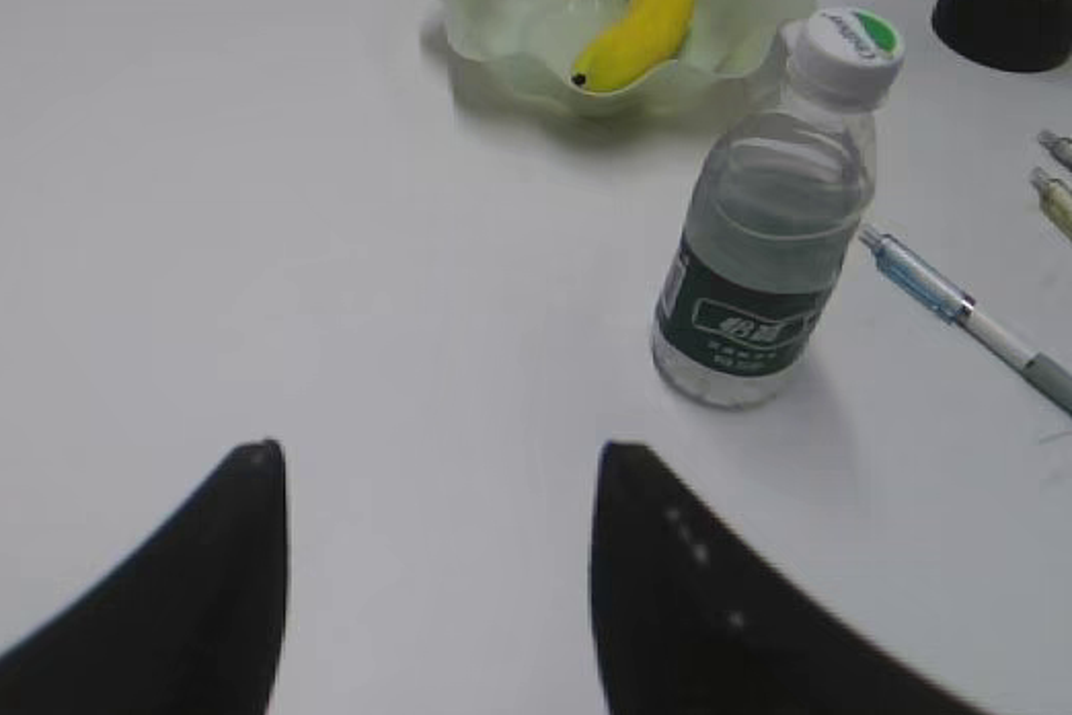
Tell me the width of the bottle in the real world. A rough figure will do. 2 inches
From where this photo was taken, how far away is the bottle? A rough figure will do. 14 inches
